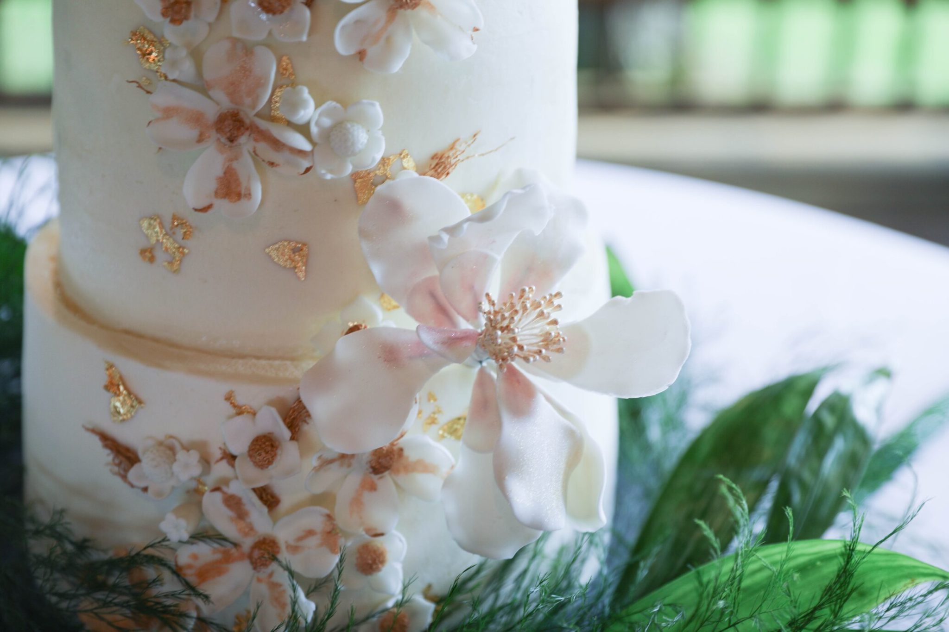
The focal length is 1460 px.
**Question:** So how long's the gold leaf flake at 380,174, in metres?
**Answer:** 0.021 meters.

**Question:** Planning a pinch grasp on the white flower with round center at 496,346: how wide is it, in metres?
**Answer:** 0.123 meters.

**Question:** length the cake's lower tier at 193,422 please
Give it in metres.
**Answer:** 0.206 meters.

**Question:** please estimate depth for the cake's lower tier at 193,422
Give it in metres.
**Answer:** 0.489 meters.

